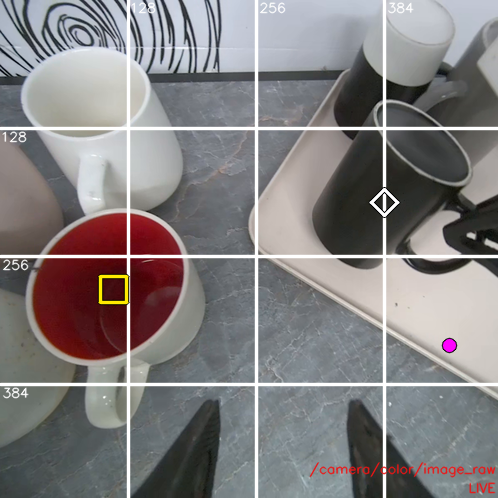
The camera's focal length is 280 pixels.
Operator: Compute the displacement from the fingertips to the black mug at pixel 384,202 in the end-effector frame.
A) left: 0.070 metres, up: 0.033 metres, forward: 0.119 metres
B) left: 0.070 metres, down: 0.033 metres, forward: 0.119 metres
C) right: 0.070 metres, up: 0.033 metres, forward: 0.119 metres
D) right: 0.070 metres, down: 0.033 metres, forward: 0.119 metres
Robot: C)
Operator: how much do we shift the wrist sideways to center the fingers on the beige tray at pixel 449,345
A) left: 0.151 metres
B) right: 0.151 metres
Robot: B)
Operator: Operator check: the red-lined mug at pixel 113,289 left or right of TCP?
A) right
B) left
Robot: B)
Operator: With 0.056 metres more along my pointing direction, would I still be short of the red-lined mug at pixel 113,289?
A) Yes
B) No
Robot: A)
